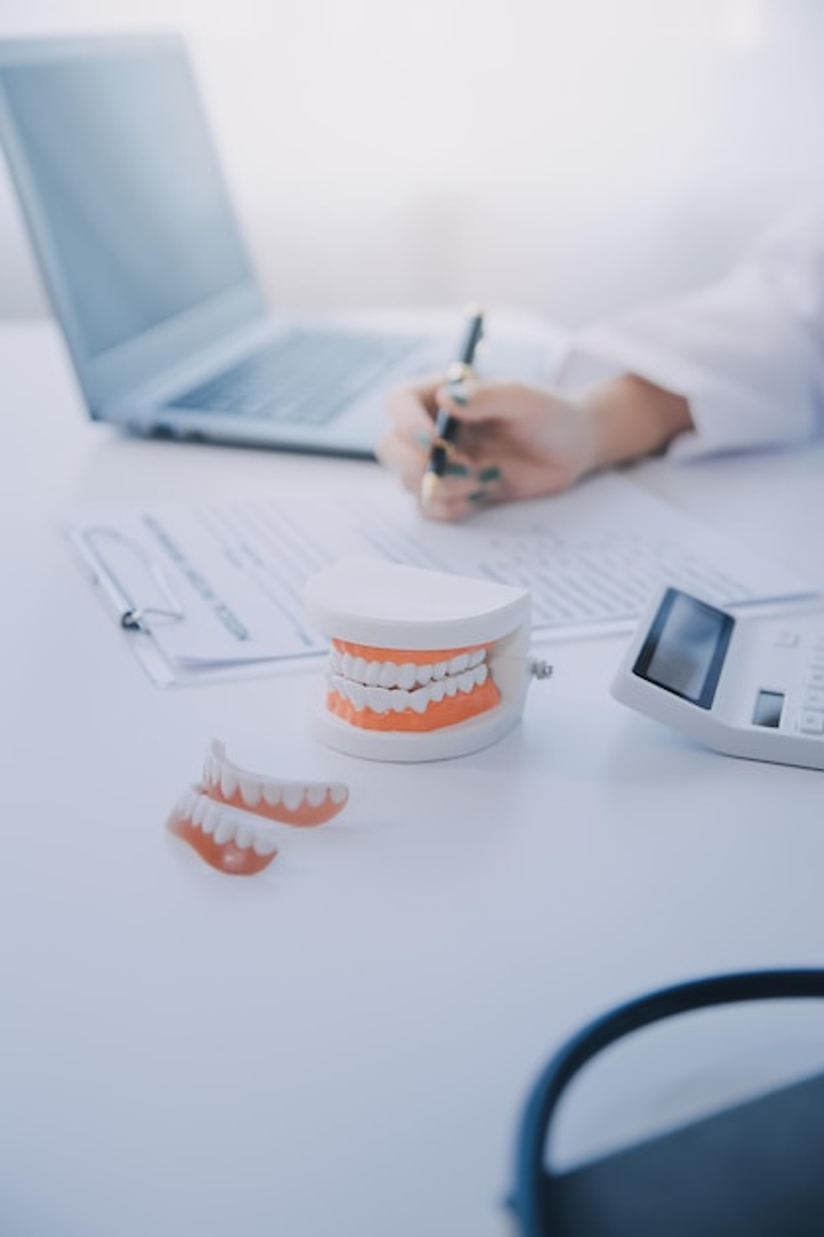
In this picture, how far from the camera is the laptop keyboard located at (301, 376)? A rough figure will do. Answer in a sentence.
From where the picture was taken, the laptop keyboard located at (301, 376) is about 123 centimeters away.
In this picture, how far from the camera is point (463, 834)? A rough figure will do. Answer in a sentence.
From where the picture was taken, point (463, 834) is about 76 centimeters away.
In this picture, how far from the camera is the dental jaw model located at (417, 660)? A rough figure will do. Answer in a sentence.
From where the picture was taken, the dental jaw model located at (417, 660) is about 79 centimeters away.
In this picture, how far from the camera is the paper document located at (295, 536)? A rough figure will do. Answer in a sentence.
From where the picture was taken, the paper document located at (295, 536) is about 99 centimeters away.
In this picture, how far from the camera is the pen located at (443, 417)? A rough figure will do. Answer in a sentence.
From where the picture was taken, the pen located at (443, 417) is about 103 centimeters away.
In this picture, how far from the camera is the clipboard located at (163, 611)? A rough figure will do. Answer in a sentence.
From where the picture was taken, the clipboard located at (163, 611) is about 89 centimeters away.
